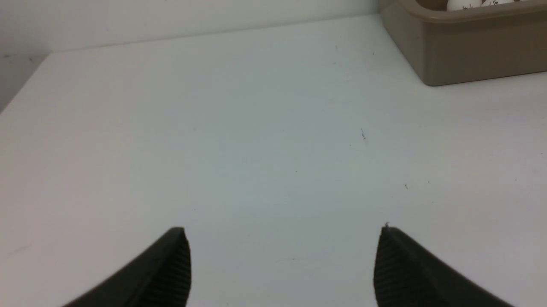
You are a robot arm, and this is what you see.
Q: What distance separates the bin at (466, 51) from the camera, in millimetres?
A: 373mm
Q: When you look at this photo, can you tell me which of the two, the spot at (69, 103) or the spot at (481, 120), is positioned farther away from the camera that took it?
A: the spot at (69, 103)
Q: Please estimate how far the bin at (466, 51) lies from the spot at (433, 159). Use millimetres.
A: 121mm
